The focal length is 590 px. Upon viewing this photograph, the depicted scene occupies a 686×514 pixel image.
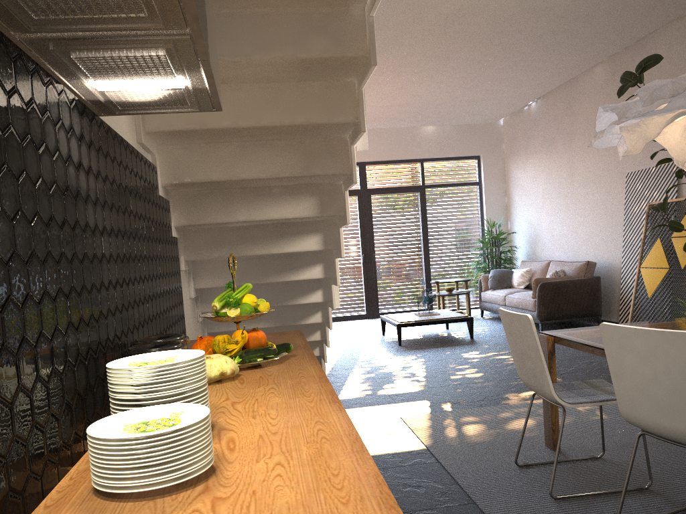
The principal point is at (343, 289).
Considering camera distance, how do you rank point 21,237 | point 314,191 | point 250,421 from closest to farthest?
point 21,237 → point 250,421 → point 314,191

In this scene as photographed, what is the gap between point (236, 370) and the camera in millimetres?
1991

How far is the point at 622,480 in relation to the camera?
9.99 ft

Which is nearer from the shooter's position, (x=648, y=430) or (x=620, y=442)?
(x=648, y=430)

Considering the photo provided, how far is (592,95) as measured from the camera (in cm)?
818

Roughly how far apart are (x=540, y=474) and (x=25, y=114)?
298cm

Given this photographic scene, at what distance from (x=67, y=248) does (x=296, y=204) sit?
1.78 metres

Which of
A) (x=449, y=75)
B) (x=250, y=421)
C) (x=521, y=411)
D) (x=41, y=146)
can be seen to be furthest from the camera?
(x=449, y=75)

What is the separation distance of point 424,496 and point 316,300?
1452 mm

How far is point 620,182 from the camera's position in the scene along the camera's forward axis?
7.72 meters

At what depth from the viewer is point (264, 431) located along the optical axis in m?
1.37

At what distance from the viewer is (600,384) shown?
324 centimetres

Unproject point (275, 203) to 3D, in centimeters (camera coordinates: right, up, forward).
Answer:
(-34, 44, 299)

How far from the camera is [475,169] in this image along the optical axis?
11323mm

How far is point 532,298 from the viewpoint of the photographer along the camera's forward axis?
815 centimetres

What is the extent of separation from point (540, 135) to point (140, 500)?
9882 mm

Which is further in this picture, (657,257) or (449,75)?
(449,75)

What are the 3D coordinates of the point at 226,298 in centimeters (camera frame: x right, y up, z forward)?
(-43, -3, 216)

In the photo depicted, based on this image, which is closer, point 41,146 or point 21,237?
point 21,237

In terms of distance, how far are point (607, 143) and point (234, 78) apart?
1.93 meters

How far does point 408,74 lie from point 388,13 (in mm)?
2020

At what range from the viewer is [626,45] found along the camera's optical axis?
6.87 metres

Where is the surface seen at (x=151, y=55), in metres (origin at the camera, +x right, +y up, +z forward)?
(-0.39, 0.47, 1.19)
